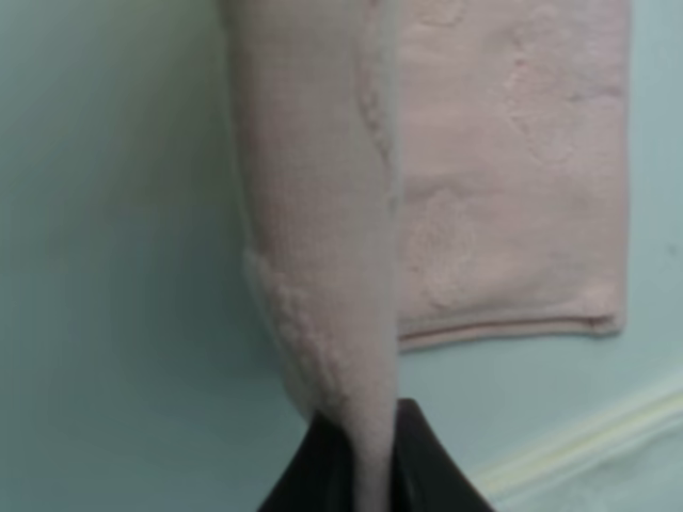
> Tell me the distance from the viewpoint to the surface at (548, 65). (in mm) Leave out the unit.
227
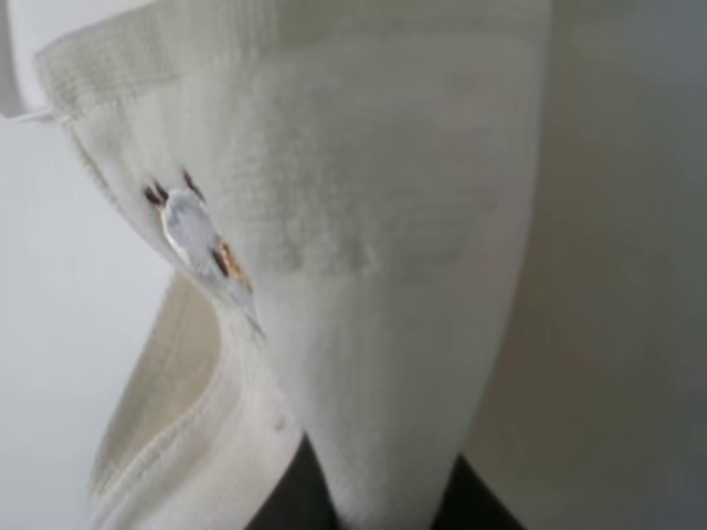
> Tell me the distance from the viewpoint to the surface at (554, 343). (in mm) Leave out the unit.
167
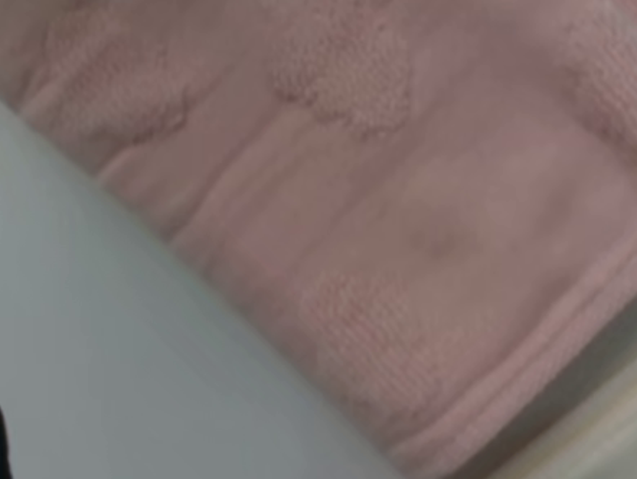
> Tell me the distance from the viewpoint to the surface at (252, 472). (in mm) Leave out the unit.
233
